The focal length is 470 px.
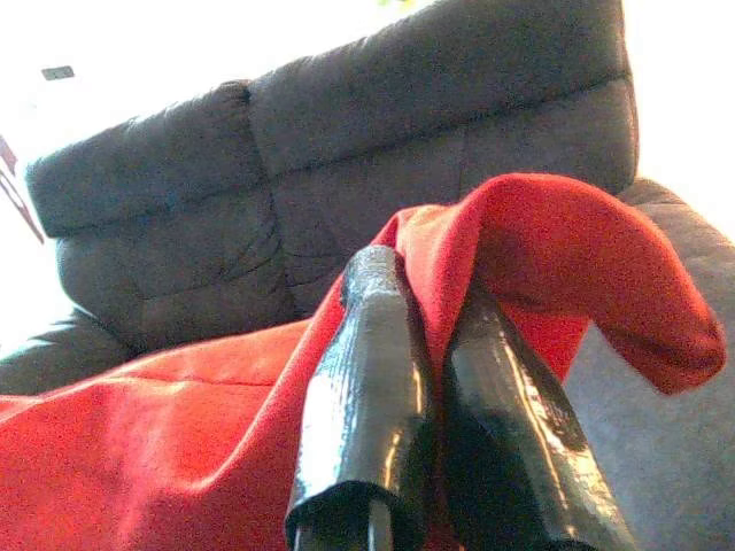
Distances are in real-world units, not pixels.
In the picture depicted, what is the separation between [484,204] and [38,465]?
0.129 m

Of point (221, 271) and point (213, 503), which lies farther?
point (221, 271)

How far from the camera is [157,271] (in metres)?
0.937

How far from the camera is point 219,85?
867 millimetres

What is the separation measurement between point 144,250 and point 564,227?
39.20 inches

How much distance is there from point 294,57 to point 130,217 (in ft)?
1.517

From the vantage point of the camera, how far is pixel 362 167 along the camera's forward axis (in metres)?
0.827

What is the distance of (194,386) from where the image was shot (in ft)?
0.394

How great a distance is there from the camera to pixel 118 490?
0.103 meters

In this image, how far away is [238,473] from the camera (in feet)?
0.275

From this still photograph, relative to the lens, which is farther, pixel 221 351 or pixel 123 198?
pixel 123 198

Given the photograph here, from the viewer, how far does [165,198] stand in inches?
35.86

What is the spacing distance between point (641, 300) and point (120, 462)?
0.116 metres

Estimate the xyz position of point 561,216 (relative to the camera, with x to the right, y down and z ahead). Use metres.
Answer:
(0.030, -0.008, 0.071)

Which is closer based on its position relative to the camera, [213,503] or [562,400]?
[562,400]

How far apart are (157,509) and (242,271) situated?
840 millimetres

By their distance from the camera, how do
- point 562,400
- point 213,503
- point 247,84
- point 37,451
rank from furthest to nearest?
point 247,84 → point 37,451 → point 213,503 → point 562,400

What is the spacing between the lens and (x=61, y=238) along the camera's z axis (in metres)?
1.000

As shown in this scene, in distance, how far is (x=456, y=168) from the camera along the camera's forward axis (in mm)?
778

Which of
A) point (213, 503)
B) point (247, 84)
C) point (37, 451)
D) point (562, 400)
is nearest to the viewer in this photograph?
point (562, 400)

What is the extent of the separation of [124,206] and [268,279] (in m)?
0.334

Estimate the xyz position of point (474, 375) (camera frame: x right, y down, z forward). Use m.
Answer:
(0.013, 0.013, 0.058)

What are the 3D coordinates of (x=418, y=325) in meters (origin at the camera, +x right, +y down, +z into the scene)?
(0.007, 0.008, 0.065)
